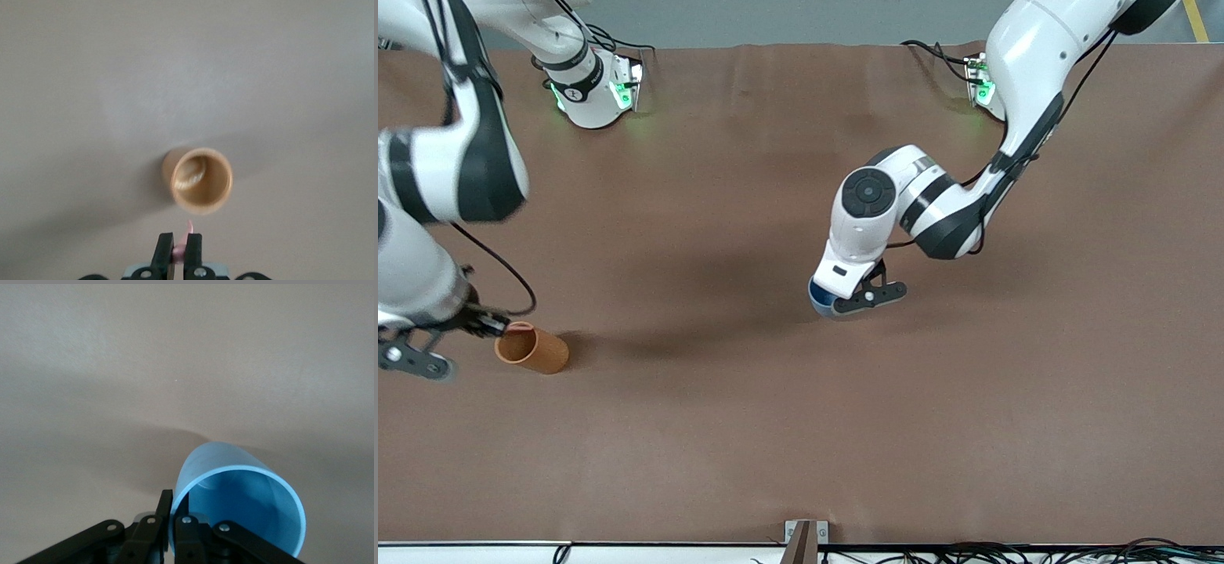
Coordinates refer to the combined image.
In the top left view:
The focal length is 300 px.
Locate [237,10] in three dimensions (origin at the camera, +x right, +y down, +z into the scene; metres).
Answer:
(0.087, -0.223, 0.503)

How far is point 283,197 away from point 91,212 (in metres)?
0.337

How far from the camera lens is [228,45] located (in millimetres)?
503

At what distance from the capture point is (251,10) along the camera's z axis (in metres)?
0.508

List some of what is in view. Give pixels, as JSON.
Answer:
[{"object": "thin pink chopstick", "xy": [184, 234]}]

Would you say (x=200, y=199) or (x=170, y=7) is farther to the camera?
(x=170, y=7)

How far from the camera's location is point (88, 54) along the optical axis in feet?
1.518

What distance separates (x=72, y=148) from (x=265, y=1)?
0.412m

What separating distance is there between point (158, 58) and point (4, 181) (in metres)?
0.301

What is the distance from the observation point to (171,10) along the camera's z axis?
0.482 m

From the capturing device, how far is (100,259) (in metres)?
0.481

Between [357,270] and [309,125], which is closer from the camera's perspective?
[309,125]

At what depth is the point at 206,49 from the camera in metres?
0.497

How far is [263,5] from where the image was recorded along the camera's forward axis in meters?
0.511

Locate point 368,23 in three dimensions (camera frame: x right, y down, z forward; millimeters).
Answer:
(353, -226, 552)

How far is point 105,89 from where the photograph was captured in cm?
47.0

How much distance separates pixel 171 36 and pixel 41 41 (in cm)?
19.7

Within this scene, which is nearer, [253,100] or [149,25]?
[149,25]
